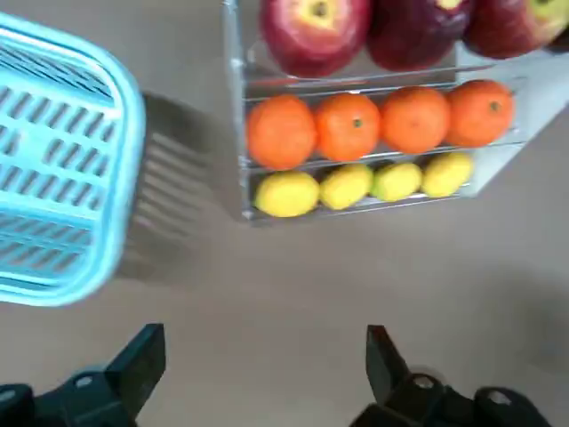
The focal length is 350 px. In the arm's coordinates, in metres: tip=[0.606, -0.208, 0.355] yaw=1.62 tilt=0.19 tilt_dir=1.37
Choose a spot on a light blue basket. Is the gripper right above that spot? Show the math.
Light blue basket: pixel (72, 108)
Going straight down, the gripper lands at: (239, 212)
Error right in the image ~ -0.208 m
Error up in the image ~ 0.142 m
Image right, in the arm's axes = (cos(yaw), sin(yaw)) = (cos(1.62), sin(1.62)) = (-0.049, 0.999)
Image up, in the arm's axes = (-sin(yaw), cos(yaw)) = (-0.999, -0.049)
Move = error right * image right + error up * image up = -0.208 * (-0.049, 0.999) + 0.142 * (-0.999, -0.049) = (-0.132, -0.215) m
Target = tip + move = (0.606, -0.208) + (-0.132, -0.215) = (0.474, -0.423) m
Distance to move = sqrt((-0.132)**2 + (-0.215)**2) = 0.252 m
Lined up (within 0.02 m)? 0.252 >= 0.02, so no
